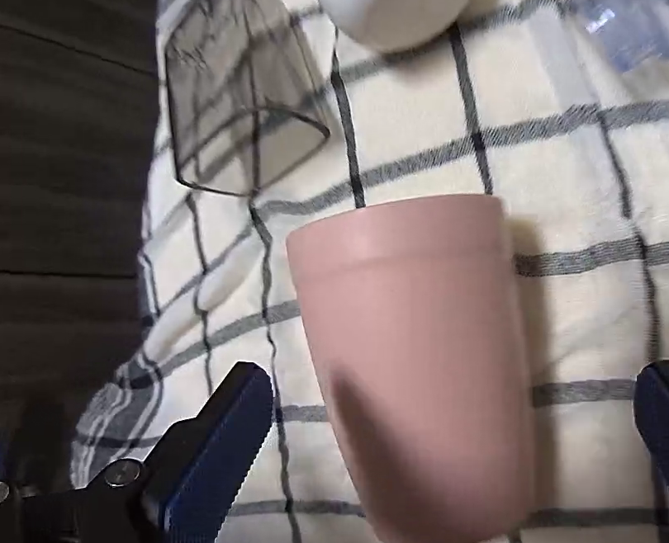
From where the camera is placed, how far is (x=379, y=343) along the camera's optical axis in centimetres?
13.8

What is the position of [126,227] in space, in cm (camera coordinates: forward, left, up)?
(88.9, 39.0, 7.3)

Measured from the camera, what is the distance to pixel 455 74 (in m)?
0.20

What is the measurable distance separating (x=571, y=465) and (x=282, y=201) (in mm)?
174

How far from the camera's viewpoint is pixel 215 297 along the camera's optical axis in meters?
0.28

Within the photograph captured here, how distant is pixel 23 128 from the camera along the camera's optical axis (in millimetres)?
715

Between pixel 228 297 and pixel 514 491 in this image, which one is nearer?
pixel 514 491

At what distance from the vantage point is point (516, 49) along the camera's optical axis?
180 millimetres

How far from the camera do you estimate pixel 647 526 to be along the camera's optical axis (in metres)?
0.14

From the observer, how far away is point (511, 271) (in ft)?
0.49

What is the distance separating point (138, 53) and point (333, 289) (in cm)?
96.6

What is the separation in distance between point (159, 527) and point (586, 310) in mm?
149

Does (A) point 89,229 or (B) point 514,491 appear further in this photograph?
(A) point 89,229

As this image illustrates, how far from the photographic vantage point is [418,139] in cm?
20.8

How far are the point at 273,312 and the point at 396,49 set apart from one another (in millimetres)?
136

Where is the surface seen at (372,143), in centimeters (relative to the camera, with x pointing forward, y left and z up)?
(22.2, -1.6, 5.7)

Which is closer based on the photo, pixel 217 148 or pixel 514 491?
pixel 514 491

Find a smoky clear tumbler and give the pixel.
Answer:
[235, 92]

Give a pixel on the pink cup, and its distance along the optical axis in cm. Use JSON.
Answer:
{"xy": [417, 365], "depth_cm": 13.6}
